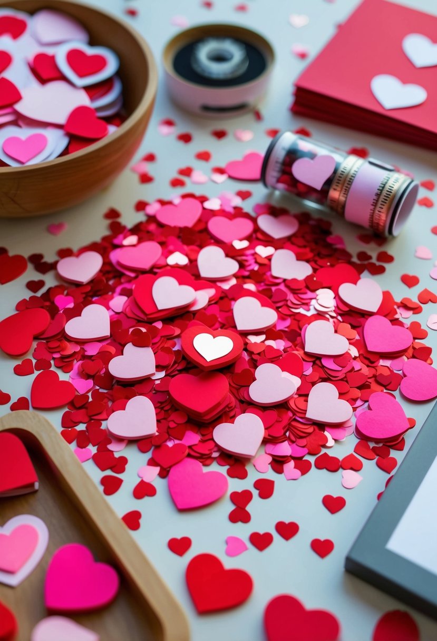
Report the longest visible dimension of the craft supply located at (341, 183). (Unit: metres) No need to be exact.
Probably 0.09 metres.
Determine the physical width of the large red heart located at (216, 584). (Unit: metres) No need to be exact.
Roughly 0.03 metres.
I'd like to know the width of the pink foil heart located at (195, 485). (Unit: metres) No need to be exact.
Close to 0.03 metres.
